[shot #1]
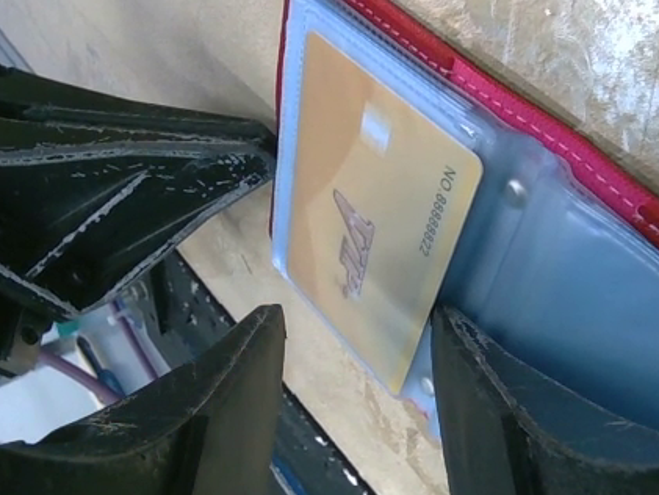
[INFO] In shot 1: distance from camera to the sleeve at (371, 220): 14.4 cm.
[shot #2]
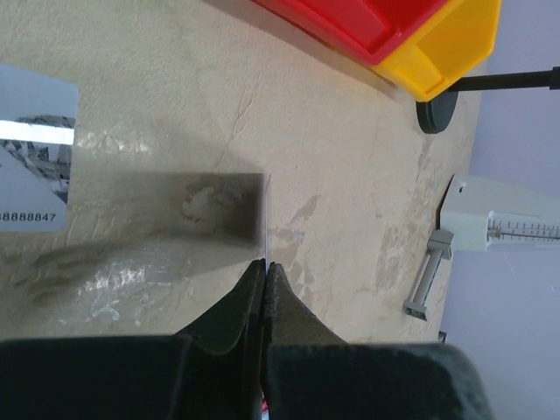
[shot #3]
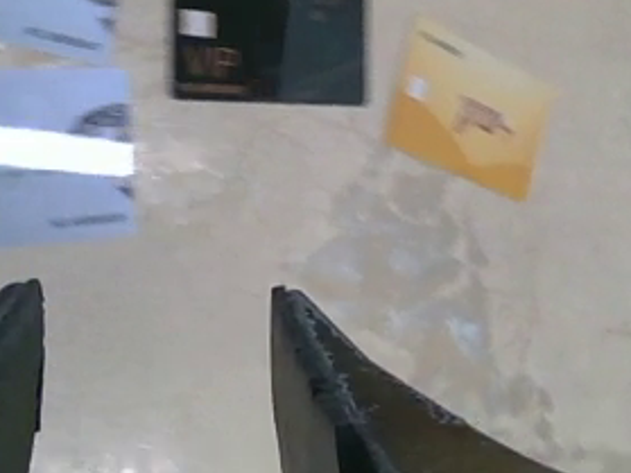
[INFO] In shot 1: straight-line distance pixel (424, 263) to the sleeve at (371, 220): 1.7 cm.
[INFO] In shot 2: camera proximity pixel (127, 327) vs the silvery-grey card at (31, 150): The silvery-grey card at (31, 150).
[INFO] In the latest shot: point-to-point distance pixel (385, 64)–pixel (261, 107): 6.0 cm.
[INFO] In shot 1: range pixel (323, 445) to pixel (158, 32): 17.8 cm.
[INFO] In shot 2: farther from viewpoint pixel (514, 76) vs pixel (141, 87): Pixel (514, 76).
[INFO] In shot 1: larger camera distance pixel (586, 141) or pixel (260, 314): Pixel (260, 314).
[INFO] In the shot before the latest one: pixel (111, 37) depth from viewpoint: 12.8 cm.
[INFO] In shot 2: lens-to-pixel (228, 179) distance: 18.6 cm.
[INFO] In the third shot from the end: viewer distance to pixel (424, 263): 13.5 cm.
